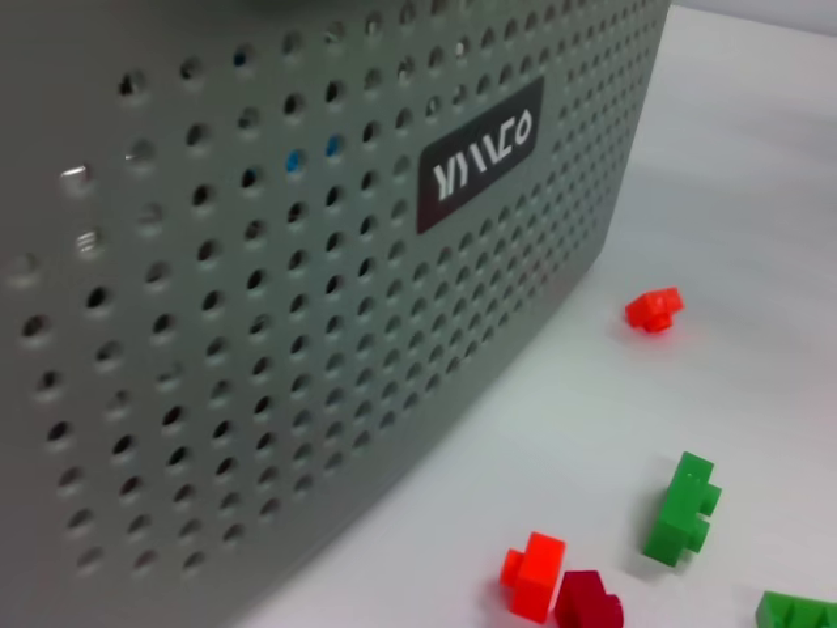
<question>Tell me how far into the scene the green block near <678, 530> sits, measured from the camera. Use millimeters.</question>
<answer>Looks like 219 mm.</answer>
